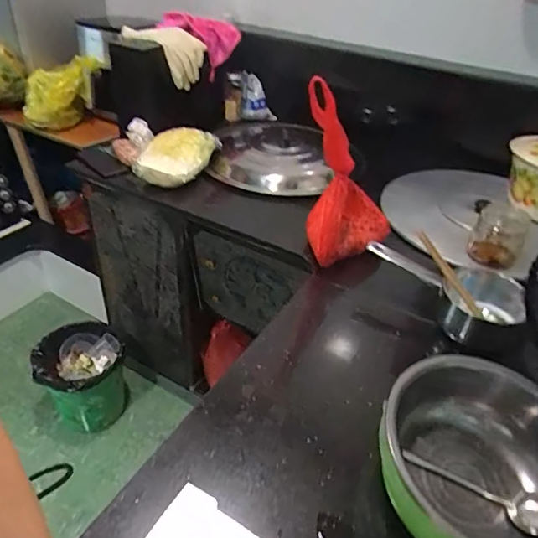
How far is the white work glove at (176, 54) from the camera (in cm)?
119.2
